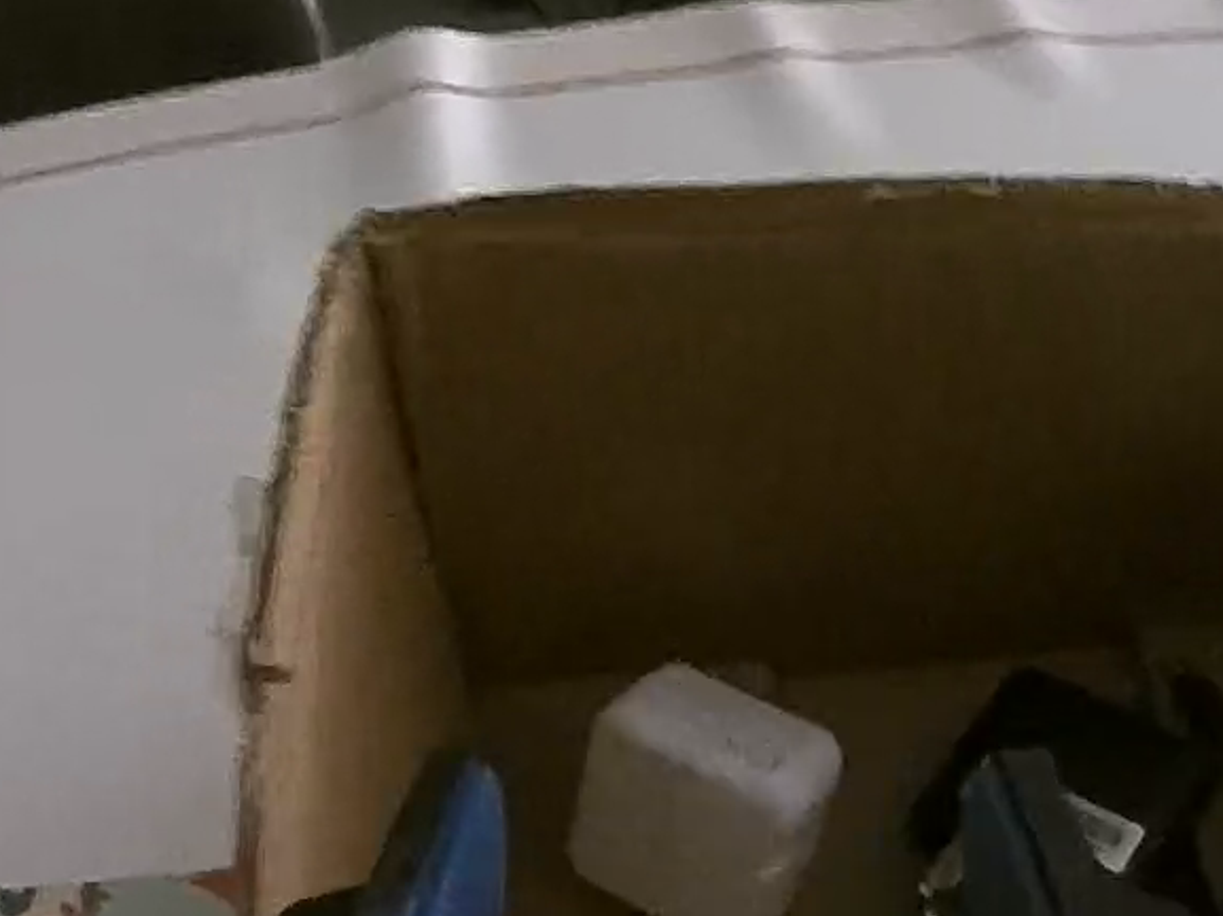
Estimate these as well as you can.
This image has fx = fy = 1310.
> Does the white power adapter measure less than 2.1 centimetres from side to side?
no
> Say the depth of the cardboard box seen at (895, 446). In cm, please. Round it.
The camera is 24 centimetres from the cardboard box seen at (895, 446).
